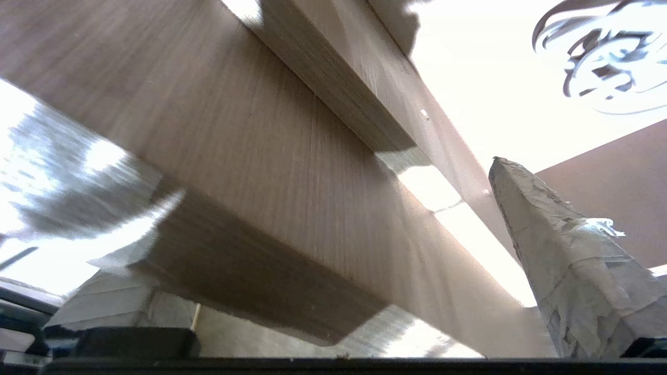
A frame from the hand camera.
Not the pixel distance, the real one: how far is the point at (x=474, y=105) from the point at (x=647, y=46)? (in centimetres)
12.4 cm
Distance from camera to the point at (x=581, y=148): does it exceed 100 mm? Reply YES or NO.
YES
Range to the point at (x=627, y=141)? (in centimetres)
30.7 cm
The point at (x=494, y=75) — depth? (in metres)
0.282 m
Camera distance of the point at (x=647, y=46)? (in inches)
9.7 in
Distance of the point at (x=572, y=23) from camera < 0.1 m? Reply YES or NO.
NO
